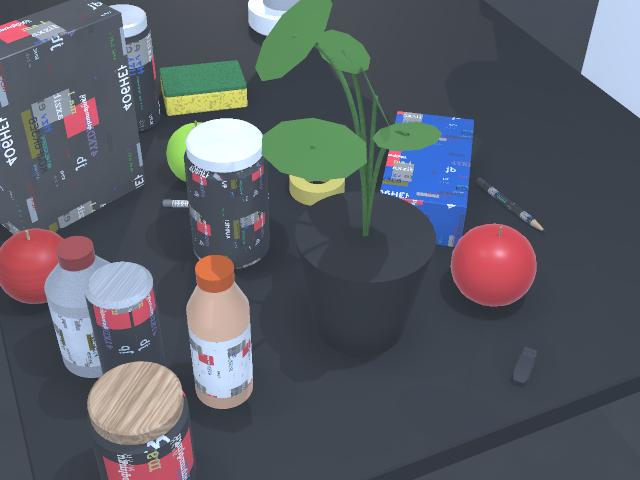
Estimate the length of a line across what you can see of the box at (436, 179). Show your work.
True span: about 9.0 cm
Endpoints: (384, 174), (468, 183)
Span in pixels = sqrt((468 - 384)^2 + (183 - 174)^2) = 84 px
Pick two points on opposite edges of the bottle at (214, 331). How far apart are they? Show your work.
True span: about 4.8 cm
Endpoints: (189, 334), (249, 328)
Span in pixels = sqrt((249 - 189)^2 + (334 - 328)^2) = 60 px
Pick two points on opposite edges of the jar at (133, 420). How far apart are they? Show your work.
True span: about 7.2 cm
Endpoints: (87, 420), (189, 420)
Span in pixels = 189 - 87 = 102 px
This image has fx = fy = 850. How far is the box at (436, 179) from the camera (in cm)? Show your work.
Depth = focal length * true span / span in pixels = 850 * 9.0 / 84 = 91.1 cm
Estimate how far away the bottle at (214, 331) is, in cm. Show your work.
Depth = focal length * true span / span in pixels = 850 * 4.8 / 60 = 68.0 cm
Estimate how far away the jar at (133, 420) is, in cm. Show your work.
Depth = focal length * true span / span in pixels = 850 * 7.2 / 102 = 60.0 cm
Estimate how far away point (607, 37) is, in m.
2.435
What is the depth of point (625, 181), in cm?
100.0
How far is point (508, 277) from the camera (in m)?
0.788
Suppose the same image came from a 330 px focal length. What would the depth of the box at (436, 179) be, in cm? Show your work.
Depth = focal length * true span / span in pixels = 330 * 9.0 / 84 = 35.4 cm
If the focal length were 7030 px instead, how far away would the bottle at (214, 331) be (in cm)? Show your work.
Depth = focal length * true span / span in pixels = 7030 * 4.8 / 60 = 562.4 cm
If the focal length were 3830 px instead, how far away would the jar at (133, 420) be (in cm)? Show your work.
Depth = focal length * true span / span in pixels = 3830 * 7.2 / 102 = 270.4 cm
